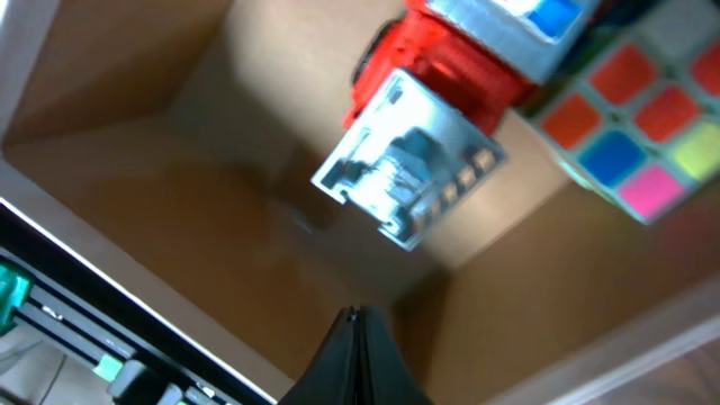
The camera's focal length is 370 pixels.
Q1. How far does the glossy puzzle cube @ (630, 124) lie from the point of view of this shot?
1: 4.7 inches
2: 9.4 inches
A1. 1: 4.7 inches

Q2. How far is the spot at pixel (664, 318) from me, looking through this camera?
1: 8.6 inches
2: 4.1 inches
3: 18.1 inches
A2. 2: 4.1 inches

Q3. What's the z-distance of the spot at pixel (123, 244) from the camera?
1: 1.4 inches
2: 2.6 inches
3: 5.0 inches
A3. 3: 5.0 inches

